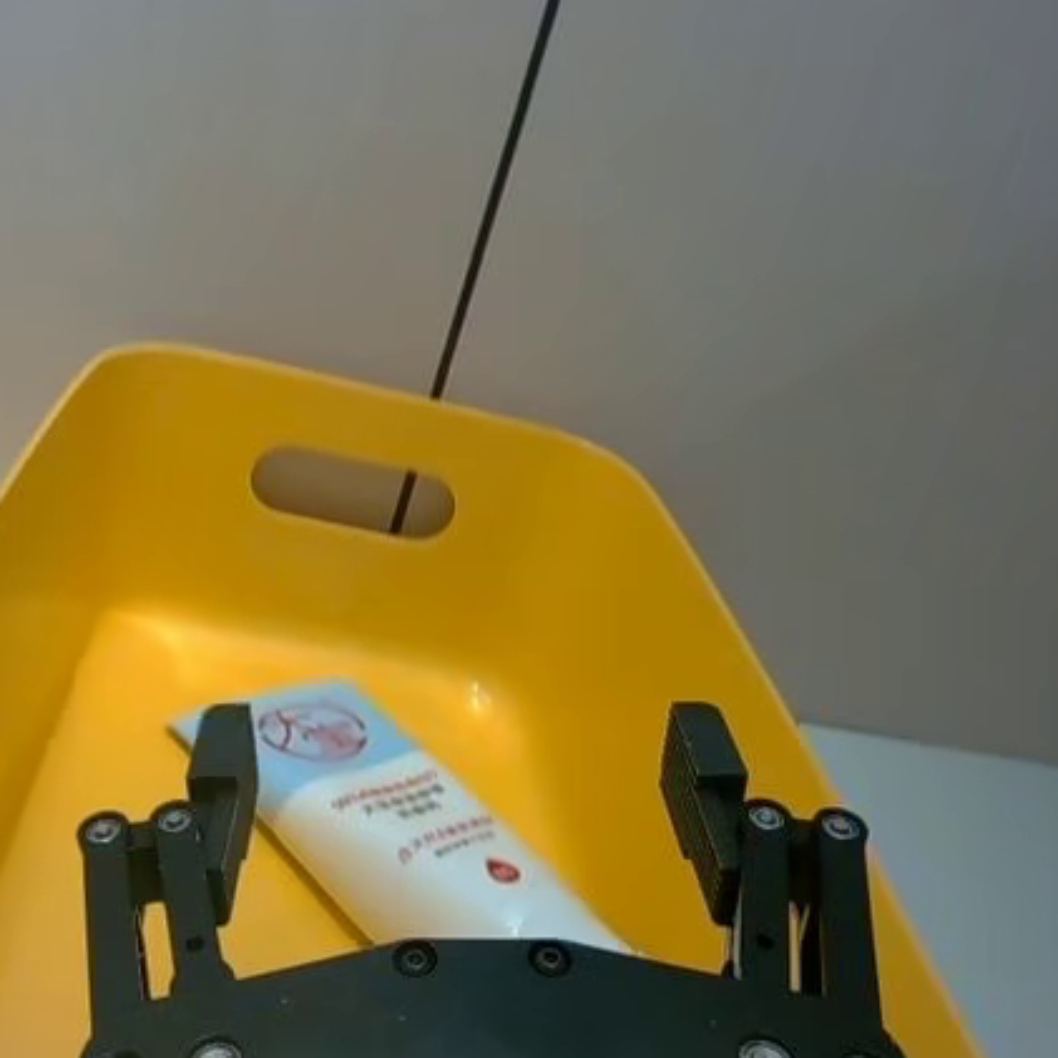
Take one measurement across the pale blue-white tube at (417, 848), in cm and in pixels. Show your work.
Real size ≈ 5.5 cm
Edges: (349, 916), (472, 794)
Apparent size = √((472 − 349)² + (916 − 794)²) = 173 px
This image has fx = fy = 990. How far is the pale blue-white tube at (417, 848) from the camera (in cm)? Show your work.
Depth = focal length × real size ÷ apparent size = 990 × 5.5 ÷ 173 = 31.5 cm
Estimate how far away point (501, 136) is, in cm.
33.1
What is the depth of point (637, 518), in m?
0.358
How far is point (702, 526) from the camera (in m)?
0.413
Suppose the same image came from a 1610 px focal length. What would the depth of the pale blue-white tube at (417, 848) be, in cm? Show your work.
Depth = focal length × real size ÷ apparent size = 1610 × 5.5 ÷ 173 = 51.2 cm
